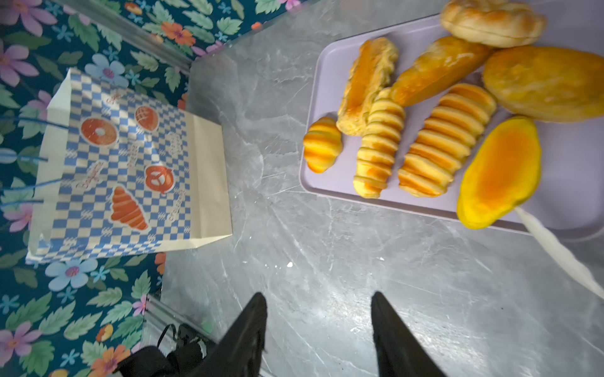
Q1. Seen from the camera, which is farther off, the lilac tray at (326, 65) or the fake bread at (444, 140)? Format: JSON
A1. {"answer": "lilac tray"}

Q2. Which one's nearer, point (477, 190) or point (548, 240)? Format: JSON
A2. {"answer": "point (548, 240)"}

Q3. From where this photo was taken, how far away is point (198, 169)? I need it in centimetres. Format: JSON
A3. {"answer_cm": 47.7}

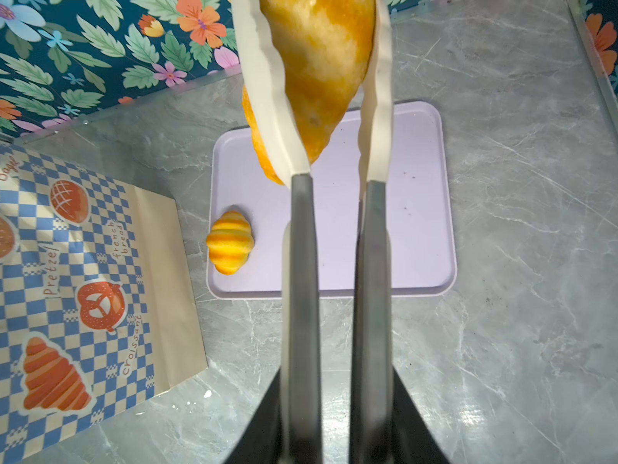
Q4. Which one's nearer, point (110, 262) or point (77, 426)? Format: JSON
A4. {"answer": "point (77, 426)"}

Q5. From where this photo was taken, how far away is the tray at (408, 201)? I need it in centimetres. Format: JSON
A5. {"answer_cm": 37.0}

